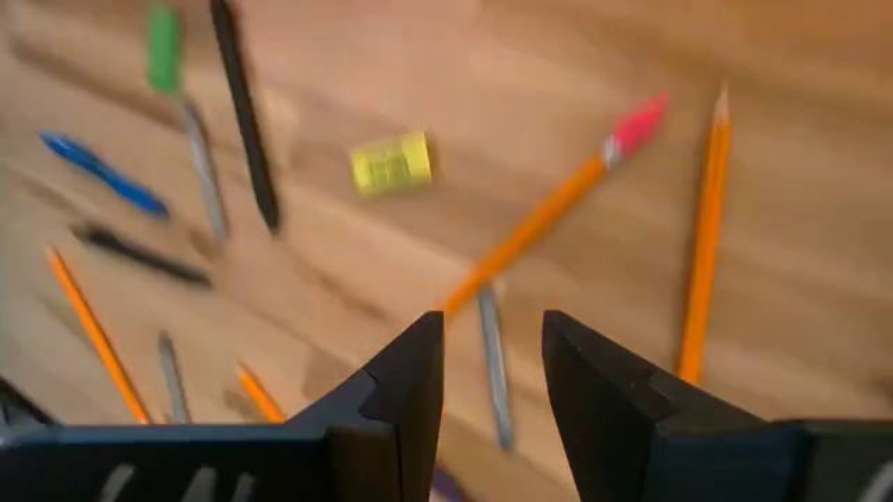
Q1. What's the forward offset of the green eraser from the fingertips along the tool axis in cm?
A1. In the gripper's forward direction, the gap from the tips to the green eraser measures 20.9 cm.

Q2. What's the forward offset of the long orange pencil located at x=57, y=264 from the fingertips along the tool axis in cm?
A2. In the gripper's forward direction, the gap from the tips to the long orange pencil located at x=57, y=264 measures 25.0 cm.

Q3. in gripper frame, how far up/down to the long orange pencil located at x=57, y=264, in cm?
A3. The up/down offset of the long orange pencil located at x=57, y=264 from the tool axis, in the end effector's frame, is 8.5 cm down.

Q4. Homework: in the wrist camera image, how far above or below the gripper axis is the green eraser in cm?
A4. Viewed through the wrist-mounted camera, the green eraser is displaced vertically from the gripper's boresight by 6.3 cm up.

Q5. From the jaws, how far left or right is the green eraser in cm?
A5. Centering the tool tip on the green eraser calls for a sideways translation of 19.7 cm left.

